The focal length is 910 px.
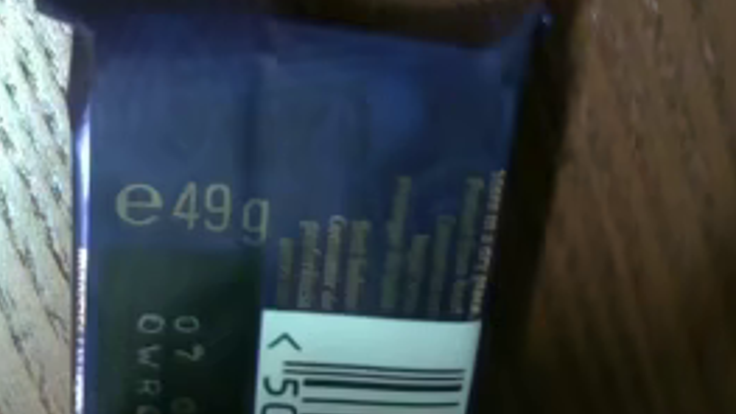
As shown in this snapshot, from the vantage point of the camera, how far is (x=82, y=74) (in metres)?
0.067

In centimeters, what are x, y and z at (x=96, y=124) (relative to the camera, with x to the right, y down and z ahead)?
(-2.0, -0.6, 6.7)

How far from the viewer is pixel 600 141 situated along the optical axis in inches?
3.33

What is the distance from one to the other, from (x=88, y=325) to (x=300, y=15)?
1.29 inches

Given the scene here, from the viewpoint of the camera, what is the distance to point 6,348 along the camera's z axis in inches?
3.53

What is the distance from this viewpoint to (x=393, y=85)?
0.069 m

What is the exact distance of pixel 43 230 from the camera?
8.6cm

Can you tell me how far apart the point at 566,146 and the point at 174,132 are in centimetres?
3.6

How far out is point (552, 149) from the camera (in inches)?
3.33

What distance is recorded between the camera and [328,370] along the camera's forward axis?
0.073 meters

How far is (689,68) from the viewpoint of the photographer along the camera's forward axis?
83 mm

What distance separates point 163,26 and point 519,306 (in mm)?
43

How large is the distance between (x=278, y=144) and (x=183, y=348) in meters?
0.018

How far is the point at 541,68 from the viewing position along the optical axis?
0.083m

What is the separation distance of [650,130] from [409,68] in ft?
0.088

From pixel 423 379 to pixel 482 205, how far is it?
0.015m

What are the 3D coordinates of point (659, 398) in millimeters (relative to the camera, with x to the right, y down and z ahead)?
(28, 19, 92)

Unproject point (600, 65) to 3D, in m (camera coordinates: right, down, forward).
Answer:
(0.020, -0.012, 0.083)
